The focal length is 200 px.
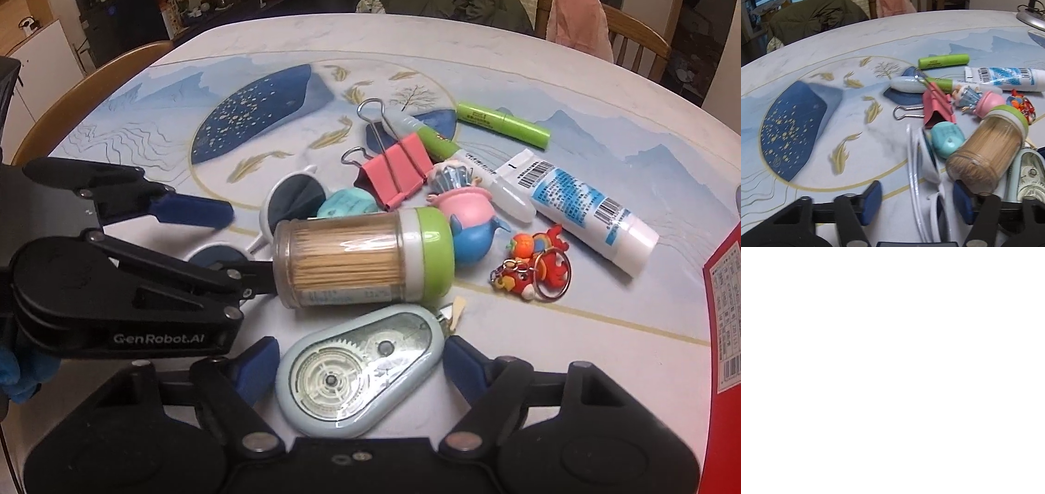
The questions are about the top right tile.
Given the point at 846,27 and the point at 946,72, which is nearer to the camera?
the point at 946,72

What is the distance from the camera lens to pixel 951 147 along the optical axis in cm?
17.1

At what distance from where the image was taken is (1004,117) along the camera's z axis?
6.20 inches

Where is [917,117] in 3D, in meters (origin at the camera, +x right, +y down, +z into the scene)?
(0.027, -0.007, 0.229)

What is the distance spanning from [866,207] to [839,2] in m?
1.149

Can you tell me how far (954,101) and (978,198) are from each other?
0.512ft

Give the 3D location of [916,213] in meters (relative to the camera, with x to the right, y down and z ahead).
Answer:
(0.017, 0.071, 0.150)

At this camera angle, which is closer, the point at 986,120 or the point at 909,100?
the point at 986,120

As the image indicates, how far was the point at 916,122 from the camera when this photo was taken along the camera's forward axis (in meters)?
0.223

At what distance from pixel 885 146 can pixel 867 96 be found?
0.288 ft

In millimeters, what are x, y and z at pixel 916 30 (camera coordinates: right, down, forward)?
(49, -215, 433)

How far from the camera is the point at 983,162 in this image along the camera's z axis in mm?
134

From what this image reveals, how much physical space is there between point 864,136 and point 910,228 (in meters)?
0.107

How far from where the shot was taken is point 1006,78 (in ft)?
0.790

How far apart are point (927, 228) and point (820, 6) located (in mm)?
1191

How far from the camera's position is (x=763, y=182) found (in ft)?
0.602

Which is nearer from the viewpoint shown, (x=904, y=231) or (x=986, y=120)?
(x=904, y=231)

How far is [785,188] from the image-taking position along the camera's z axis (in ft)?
0.582

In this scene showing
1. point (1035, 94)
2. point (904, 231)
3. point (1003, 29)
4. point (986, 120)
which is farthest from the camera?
point (1003, 29)

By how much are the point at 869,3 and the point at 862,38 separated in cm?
68.9

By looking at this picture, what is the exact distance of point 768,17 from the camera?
7.817 ft

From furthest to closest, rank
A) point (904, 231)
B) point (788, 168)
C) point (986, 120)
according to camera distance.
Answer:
point (788, 168)
point (986, 120)
point (904, 231)

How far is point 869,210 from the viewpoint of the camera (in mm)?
110
